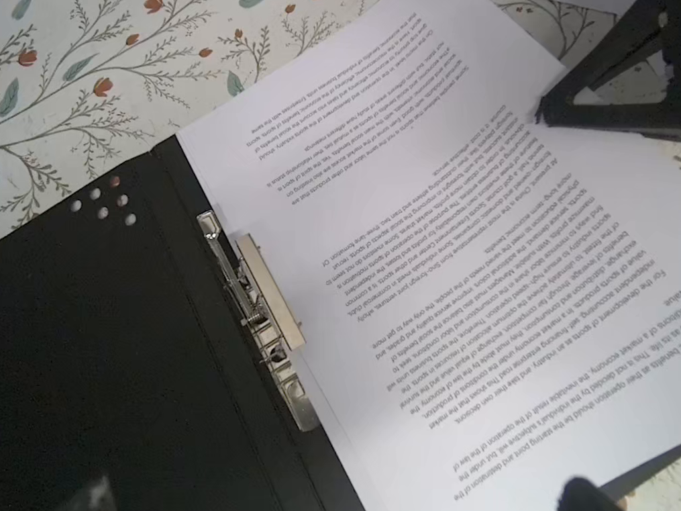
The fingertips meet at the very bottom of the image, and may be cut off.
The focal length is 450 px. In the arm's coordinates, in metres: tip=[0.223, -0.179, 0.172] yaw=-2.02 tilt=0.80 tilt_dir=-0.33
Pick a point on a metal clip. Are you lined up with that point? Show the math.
Metal clip: pixel (255, 304)
Spot straight below the gripper: (368, 448)
Gap right in the image ≈ -0.066 m
Gap up in the image ≈ 0.075 m
Image right, in the arm's axes = (cos(yaw), sin(yaw)) = (cos(-2.02), sin(-2.02)) = (-0.434, -0.901)
Image up, in the arm's axes = (-sin(yaw), cos(yaw)) = (0.901, -0.434)
Move = gap right × image right + gap up × image up = -0.066 × (-0.434, -0.901) + 0.075 × (0.901, -0.434) = (0.096, 0.027) m
New position = tip + move = (0.223, -0.179) + (0.096, 0.027) = (0.319, -0.152) m
Length of the move = √(0.096² + 0.027²) = 0.100 m
Lined up (within 0.02 m)? 0.100 ≥ 0.02, so no
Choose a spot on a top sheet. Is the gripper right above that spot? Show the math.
Top sheet: pixel (493, 264)
Spot straight below the gripper: (368, 448)
Gap right in the image ≈ 0.076 m
Gap up in the image ≈ 0.093 m
Image right, in the arm's axes = (cos(yaw), sin(yaw)) = (cos(-2.02), sin(-2.02)) = (-0.434, -0.901)
Image up, in the arm's axes = (-sin(yaw), cos(yaw)) = (0.901, -0.434)
Move = gap right × image right + gap up × image up = 0.076 × (-0.434, -0.901) + 0.093 × (0.901, -0.434) = (0.051, -0.109) m
New position = tip + move = (0.223, -0.179) + (0.051, -0.109) = (0.274, -0.288) m
Length of the move = √(0.051² + (-0.109)²) = 0.120 m
Lined up (within 0.02 m)? 0.120 ≥ 0.02, so no
